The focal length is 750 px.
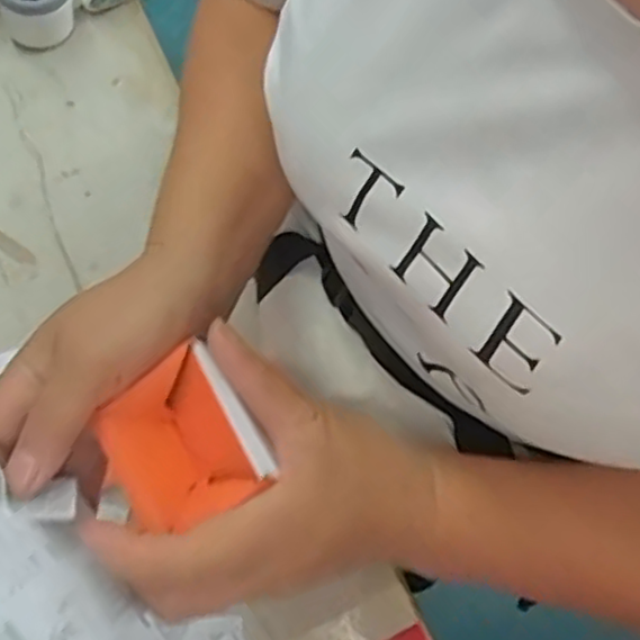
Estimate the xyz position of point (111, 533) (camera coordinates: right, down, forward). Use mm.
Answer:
(-76, 76, 285)

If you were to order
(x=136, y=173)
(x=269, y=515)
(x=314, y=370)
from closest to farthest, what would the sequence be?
(x=269, y=515) < (x=314, y=370) < (x=136, y=173)

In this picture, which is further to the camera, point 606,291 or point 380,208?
point 380,208

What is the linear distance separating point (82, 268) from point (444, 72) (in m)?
0.413

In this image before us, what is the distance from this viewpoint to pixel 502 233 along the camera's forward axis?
0.717ft

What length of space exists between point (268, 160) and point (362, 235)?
114 millimetres

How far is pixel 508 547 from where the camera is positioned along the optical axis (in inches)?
13.01

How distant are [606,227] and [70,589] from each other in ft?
0.702

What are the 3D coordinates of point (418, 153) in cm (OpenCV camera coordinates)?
(3.1, -5.2, 22.8)

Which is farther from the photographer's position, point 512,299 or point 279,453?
point 279,453

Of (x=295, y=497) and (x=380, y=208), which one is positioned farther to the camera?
(x=295, y=497)

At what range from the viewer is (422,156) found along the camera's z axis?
0.228 m

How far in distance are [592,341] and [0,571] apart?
0.671 ft

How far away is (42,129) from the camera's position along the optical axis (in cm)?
58.7

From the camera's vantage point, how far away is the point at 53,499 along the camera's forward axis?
29.3cm

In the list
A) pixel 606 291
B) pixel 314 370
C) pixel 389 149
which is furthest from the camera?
pixel 314 370

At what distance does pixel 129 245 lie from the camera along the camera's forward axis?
0.573 meters

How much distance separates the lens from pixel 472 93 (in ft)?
0.691

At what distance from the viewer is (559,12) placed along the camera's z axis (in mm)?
189

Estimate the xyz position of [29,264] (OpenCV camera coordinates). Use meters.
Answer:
(-0.220, -0.043, 0.563)

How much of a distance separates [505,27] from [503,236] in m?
0.059

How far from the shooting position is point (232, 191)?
1.098 feet

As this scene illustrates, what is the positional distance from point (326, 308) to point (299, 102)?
6.62 inches
